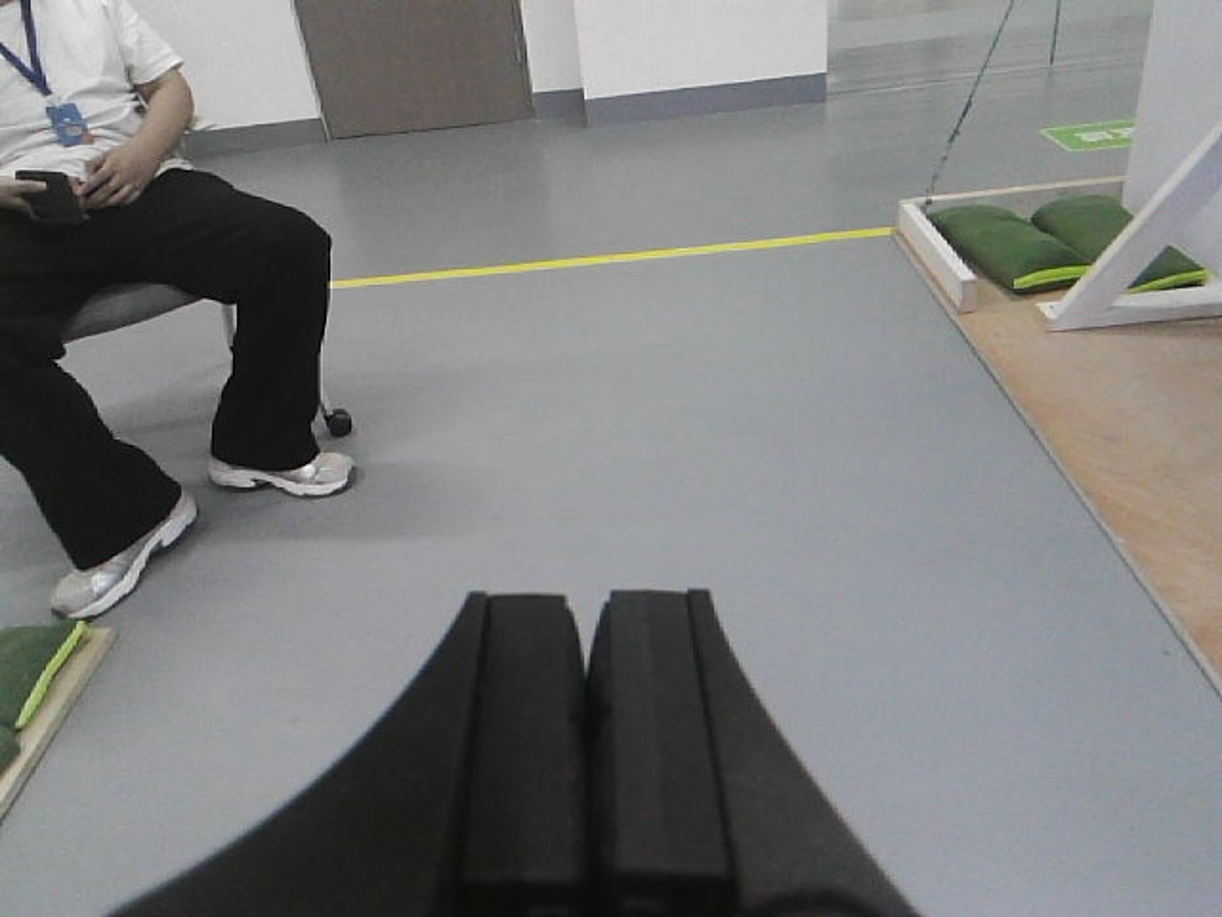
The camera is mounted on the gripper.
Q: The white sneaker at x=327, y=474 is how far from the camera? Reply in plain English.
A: 1735mm.
